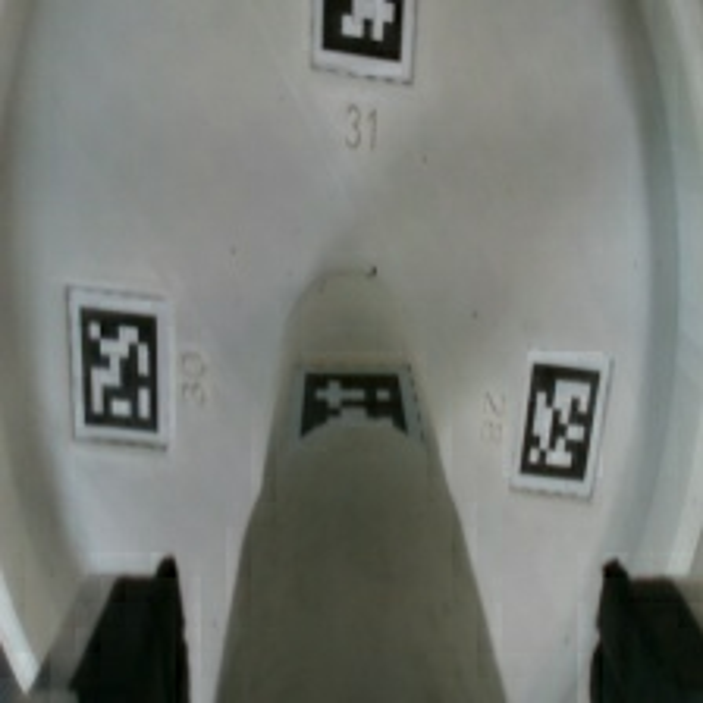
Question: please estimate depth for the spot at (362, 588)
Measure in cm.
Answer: 6.1 centimeters

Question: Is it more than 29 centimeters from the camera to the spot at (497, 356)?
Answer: no

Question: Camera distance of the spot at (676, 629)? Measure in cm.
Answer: 7.0 centimeters

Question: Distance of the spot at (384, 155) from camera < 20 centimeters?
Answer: yes

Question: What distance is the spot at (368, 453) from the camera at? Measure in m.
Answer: 0.078 meters

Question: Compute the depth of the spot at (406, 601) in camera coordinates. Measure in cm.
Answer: 6.0 centimeters

